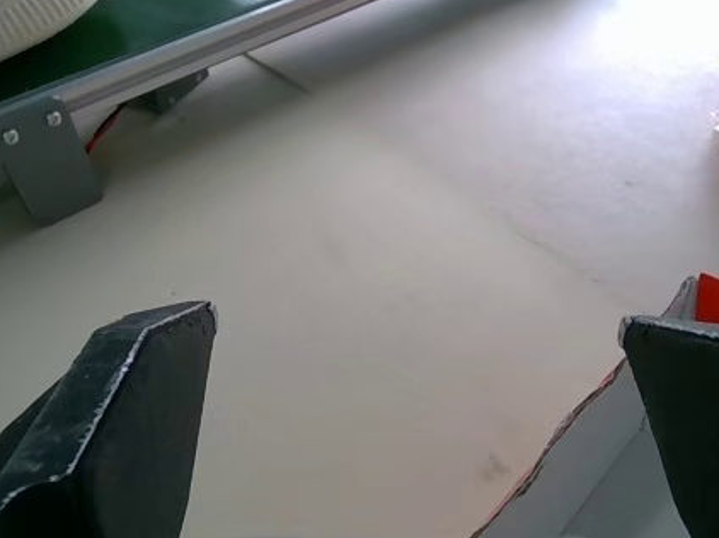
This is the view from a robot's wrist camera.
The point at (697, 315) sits 22.9cm from the camera.
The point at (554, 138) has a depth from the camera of 38.6cm.
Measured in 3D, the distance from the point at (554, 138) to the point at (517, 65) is 8.9cm.
